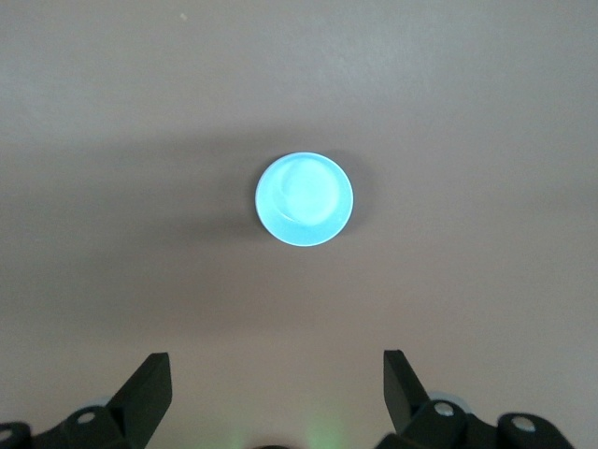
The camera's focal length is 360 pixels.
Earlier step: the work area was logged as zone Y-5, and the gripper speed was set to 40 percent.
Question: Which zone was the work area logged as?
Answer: Zone Y-5

Question: What's the distance to point <232, 224> from the camera position (inches)? Reply in plain English.
Answer: In camera coordinates, point <232, 224> has a depth of 20.2 inches.

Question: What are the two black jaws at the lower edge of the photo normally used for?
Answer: They are normally used for gripping and picking up objects.

Question: Given point <444, 404> and point <458, 139>, return the one farther from the camera. Reply in plain English.
Answer: Ranking point <444, 404> and point <458, 139> by depth, the farther comes out as point <458, 139>.

Question: ok so the blue bowl at pixel <304, 199> and point <271, 421>, which one is further away from the camera in this shot
Reply in plain English.
Answer: Between point <271, 421> and the blue bowl at pixel <304, 199>, the one that lies farther from the camera is point <271, 421>.

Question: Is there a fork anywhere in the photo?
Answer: No, there isn't.

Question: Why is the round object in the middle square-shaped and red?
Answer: It isn't square or red; it is round and light blue.

